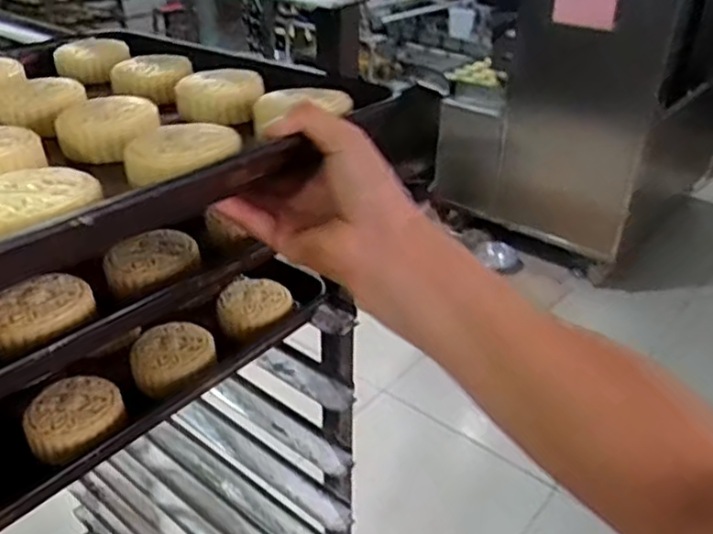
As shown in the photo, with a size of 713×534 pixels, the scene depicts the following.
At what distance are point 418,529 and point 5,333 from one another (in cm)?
139.4

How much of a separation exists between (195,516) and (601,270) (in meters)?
2.114

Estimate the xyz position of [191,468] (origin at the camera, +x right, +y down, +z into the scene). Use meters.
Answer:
(-0.251, 0.306, 0.995)

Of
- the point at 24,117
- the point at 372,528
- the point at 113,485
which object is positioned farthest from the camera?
the point at 372,528

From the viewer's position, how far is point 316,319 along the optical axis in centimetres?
60.8

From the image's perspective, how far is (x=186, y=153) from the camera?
0.369 meters

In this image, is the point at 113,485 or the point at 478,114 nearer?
the point at 113,485

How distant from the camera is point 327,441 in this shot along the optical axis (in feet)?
2.381

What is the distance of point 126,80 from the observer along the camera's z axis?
53.6cm

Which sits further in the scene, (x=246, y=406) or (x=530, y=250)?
(x=530, y=250)

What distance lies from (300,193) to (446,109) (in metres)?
2.373

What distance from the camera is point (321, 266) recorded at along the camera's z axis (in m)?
0.384

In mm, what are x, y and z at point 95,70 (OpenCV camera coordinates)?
(-242, -182, 604)

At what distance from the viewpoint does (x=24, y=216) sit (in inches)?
12.16

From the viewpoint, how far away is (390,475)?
164.6 cm

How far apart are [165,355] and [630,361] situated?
340 mm

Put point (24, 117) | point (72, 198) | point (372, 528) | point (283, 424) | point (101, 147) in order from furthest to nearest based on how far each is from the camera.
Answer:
1. point (372, 528)
2. point (283, 424)
3. point (24, 117)
4. point (101, 147)
5. point (72, 198)

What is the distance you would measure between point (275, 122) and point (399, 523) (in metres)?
1.426

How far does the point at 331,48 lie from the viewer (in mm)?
500

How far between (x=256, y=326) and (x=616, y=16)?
1855 mm

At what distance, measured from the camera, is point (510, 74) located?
259.5 cm

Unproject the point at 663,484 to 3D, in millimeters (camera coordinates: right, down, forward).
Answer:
(150, 106, 324)

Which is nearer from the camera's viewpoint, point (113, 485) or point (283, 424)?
point (283, 424)
